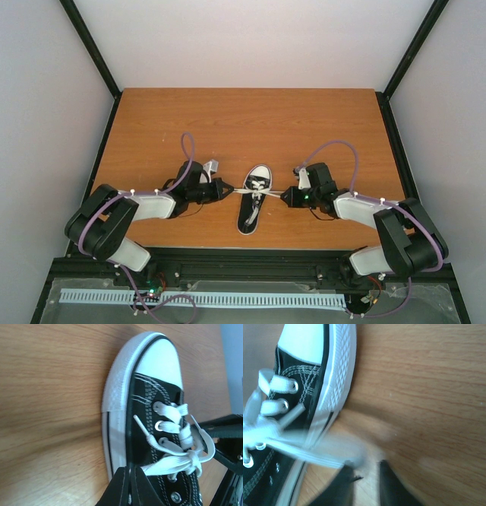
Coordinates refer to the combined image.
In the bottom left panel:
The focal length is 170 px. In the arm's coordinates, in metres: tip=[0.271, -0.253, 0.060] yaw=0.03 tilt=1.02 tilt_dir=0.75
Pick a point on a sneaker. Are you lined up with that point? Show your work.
Sneaker: at (148, 419)
Spot straight below the gripper: (76, 469)
Offset right in the image ≈ 0.045 m
Offset up in the image ≈ 0.039 m
Image right, in the arm's axes = (cos(yaw), sin(yaw)) = (cos(0.03), sin(0.03)) = (1.000, 0.030)
Image up, in the arm's axes = (-sin(yaw), cos(yaw)) = (-0.030, 1.000)
Move = offset right × image right + offset up × image up = 0.045 × (1.000, 0.030) + 0.039 × (-0.030, 1.000) = (0.044, 0.040) m
Target = tip + move = (0.271, -0.253) + (0.044, 0.040) = (0.315, -0.213) m
Length of the move = √(0.044² + 0.040²) = 0.059 m
Lined up (within 0.02 m)? 0.059 ≥ 0.02, so no
